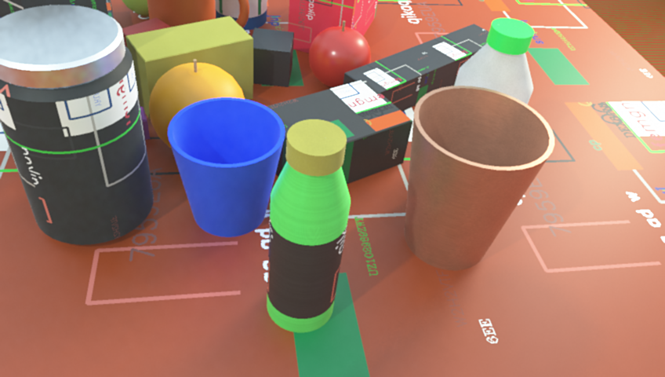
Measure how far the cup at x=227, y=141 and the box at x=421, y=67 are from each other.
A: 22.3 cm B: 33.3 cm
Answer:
A
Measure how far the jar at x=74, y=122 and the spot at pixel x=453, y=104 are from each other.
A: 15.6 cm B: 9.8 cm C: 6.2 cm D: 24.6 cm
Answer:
D
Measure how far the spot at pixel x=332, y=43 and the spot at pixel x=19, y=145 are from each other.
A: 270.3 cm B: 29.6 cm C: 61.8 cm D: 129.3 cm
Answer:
B
